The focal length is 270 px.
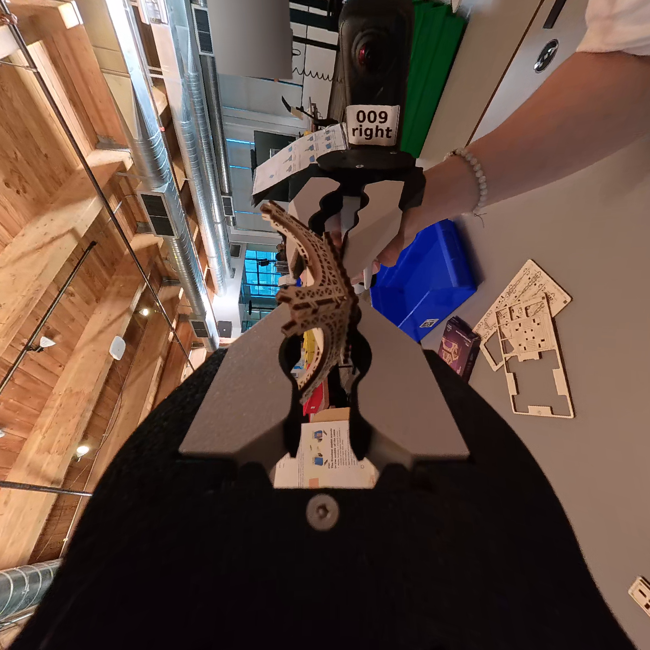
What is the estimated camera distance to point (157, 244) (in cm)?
431.3

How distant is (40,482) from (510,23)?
13.116 ft

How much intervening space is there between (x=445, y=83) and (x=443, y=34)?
0.087m

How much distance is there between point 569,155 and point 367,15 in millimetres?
215

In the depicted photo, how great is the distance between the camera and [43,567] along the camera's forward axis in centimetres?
198.4

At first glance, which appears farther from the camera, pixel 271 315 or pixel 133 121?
pixel 133 121

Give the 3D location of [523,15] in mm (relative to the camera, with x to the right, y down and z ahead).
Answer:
(320, -501, 441)

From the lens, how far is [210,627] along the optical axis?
38mm

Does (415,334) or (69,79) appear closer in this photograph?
(415,334)

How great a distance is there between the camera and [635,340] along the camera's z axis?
282mm

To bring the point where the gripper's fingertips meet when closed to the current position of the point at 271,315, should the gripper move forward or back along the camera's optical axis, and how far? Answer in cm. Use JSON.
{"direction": "back", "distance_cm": 3.9}

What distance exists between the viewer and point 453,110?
0.616 meters

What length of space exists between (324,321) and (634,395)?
37.1cm

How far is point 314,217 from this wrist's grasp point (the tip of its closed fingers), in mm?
48

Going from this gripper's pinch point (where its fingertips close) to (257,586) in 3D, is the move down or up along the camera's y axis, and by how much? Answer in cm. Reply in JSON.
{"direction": "down", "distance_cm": 5.4}

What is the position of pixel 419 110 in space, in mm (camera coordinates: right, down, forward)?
(238, -541, 688)

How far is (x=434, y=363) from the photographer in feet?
0.297

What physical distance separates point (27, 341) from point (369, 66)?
374.1 cm

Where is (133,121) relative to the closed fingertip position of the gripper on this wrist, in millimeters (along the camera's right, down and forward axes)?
(-2018, -2132, 2717)

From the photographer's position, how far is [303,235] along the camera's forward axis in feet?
0.400

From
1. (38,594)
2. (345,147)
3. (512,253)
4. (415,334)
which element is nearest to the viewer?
(512,253)

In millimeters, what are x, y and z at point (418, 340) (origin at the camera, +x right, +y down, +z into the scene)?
(245, 40, 715)

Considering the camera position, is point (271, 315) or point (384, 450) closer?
point (384, 450)

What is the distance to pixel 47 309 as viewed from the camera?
109.86 inches

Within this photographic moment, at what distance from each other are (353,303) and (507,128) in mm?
263

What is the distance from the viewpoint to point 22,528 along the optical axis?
2276mm

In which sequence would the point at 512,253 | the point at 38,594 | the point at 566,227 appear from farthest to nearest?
the point at 38,594, the point at 512,253, the point at 566,227
